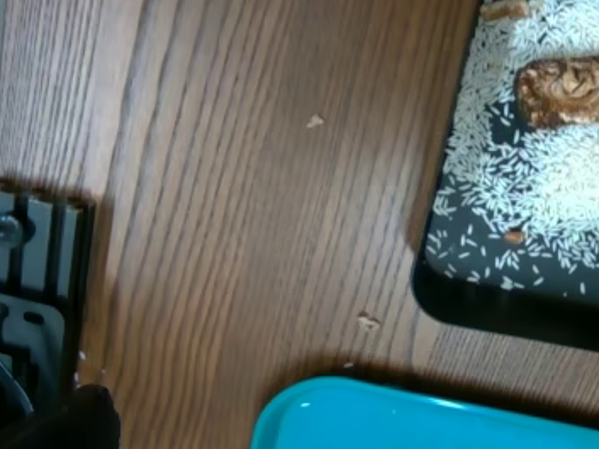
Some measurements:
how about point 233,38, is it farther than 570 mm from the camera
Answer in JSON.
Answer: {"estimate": false}
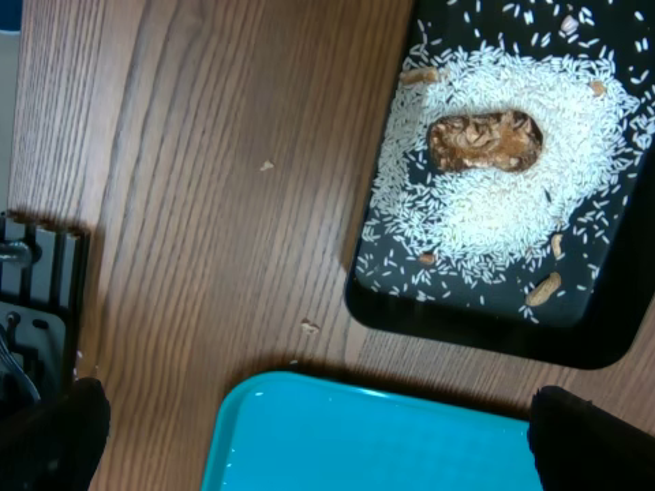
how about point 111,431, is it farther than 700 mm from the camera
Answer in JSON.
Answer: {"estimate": false}
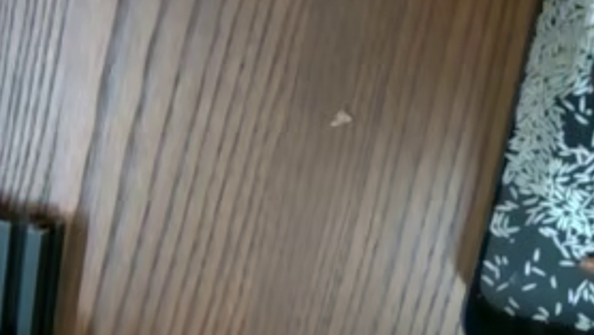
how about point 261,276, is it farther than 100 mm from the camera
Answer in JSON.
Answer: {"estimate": true}
